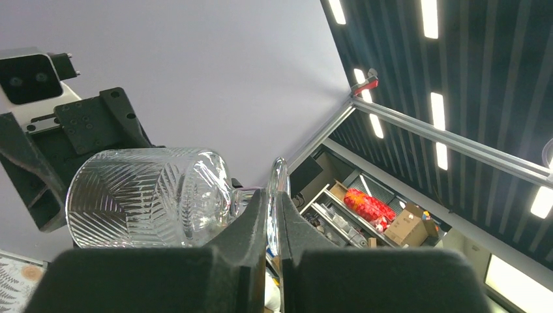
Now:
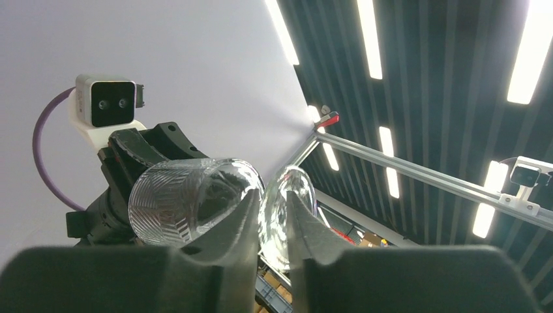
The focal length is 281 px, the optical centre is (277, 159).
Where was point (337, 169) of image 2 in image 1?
[382, 137]
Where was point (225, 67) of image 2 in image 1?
[256, 30]
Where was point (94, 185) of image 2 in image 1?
hidden
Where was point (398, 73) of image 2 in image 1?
[458, 30]
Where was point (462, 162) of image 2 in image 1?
[525, 137]
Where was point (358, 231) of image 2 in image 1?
[400, 201]
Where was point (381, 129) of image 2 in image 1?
[432, 95]
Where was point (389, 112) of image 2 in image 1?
[443, 76]
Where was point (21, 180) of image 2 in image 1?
hidden
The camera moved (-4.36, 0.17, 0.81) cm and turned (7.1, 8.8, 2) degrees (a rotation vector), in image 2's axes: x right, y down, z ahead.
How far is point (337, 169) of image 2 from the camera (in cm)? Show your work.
Same point in image 1: (382, 137)
Lens distortion: small
With the camera's turn undone = (382, 137) rotated by (-7.1, -8.8, -2) degrees = (335, 169)
Shift in x = 335 - 337 = -2 px, too small to triangulate
Estimated depth: about 517.1 cm
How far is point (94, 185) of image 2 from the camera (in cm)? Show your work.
Same point in image 1: hidden, so can't triangulate
Estimated depth: about 62.5 cm
